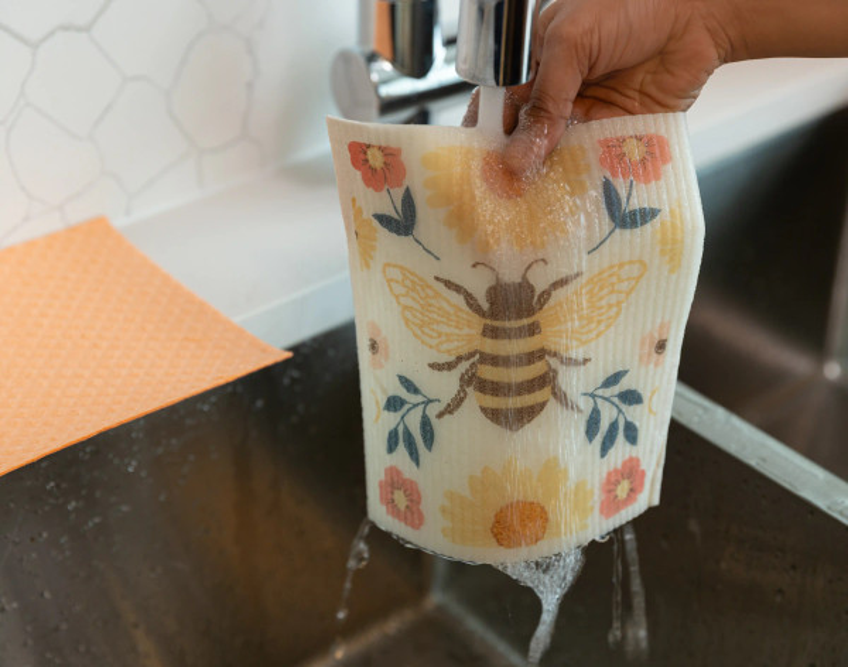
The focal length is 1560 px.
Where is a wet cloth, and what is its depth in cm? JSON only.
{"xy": [516, 327], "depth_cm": 68.2}
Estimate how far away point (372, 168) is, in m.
0.68
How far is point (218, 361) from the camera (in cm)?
81.2
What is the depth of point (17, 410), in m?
0.78
